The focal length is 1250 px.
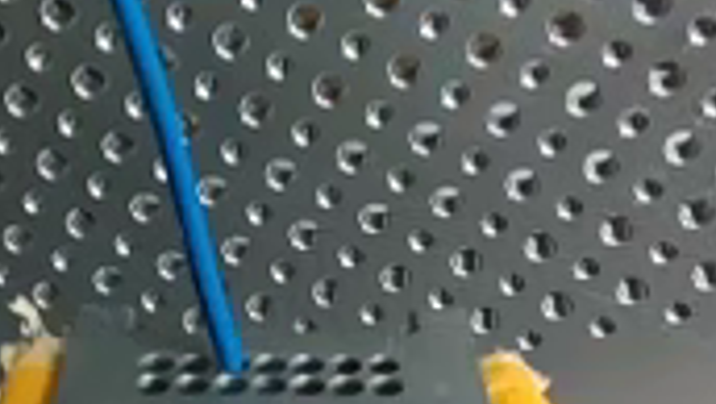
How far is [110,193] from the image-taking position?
0.34 metres

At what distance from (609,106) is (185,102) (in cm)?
10.8

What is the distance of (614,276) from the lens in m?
0.34

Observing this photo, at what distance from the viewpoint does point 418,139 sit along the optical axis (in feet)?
1.08

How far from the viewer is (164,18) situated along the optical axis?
0.31m

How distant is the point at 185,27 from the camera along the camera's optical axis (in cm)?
31.4

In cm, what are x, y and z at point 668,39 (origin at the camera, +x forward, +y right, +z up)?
(31.0, 7.4, 3.9)

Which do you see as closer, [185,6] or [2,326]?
[185,6]

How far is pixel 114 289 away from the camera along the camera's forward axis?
358mm

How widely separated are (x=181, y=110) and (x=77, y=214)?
47mm

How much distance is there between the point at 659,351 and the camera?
1.174ft

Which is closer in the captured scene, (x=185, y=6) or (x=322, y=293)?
(x=185, y=6)

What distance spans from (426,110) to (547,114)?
0.099 feet

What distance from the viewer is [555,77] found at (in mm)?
316

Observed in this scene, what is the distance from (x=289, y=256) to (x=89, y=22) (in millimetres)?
85

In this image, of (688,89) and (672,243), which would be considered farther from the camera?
(672,243)

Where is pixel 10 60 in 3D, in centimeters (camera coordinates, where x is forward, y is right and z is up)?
(32.0, -9.0, 3.7)

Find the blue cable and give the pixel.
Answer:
(126, 22)
